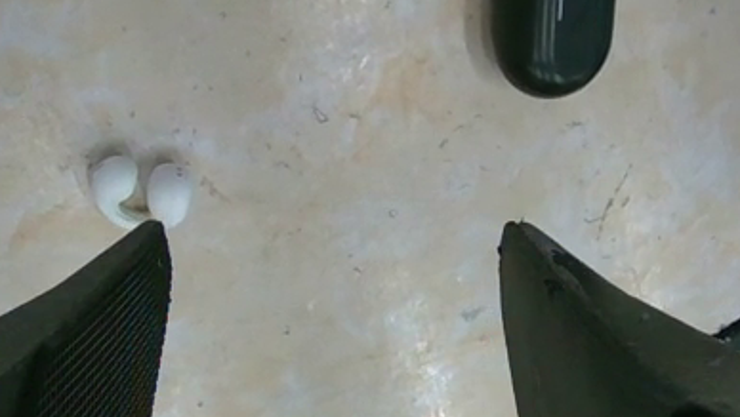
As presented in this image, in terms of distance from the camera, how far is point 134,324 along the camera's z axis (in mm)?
122

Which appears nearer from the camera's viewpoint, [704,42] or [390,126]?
[390,126]

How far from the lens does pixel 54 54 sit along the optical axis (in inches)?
8.16

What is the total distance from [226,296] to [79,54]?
91 millimetres

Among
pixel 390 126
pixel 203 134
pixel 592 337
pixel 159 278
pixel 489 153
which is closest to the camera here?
pixel 592 337

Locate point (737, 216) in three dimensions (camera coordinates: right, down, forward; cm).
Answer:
(15.6, 0.3, 35.9)

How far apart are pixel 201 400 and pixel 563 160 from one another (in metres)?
0.152

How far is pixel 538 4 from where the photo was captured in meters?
0.242

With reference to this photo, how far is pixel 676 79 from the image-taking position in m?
0.311

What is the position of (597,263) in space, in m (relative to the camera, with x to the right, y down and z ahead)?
(0.090, 0.021, 0.333)

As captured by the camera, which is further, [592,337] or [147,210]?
[147,210]

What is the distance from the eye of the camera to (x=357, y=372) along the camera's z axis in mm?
301

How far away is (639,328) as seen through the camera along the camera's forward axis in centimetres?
9.9

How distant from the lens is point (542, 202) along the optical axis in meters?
0.306

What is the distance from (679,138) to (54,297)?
10.79 inches

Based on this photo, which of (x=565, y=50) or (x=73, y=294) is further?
(x=565, y=50)

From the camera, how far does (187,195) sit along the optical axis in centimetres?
22.9

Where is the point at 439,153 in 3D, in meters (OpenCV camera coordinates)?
(0.023, -0.019, 0.275)

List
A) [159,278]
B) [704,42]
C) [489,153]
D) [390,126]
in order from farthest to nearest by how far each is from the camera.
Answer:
[704,42], [489,153], [390,126], [159,278]

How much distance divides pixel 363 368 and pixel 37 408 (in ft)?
0.735

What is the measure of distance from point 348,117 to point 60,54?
3.45 inches

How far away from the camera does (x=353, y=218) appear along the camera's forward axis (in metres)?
0.271

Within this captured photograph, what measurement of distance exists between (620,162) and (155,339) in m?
0.223
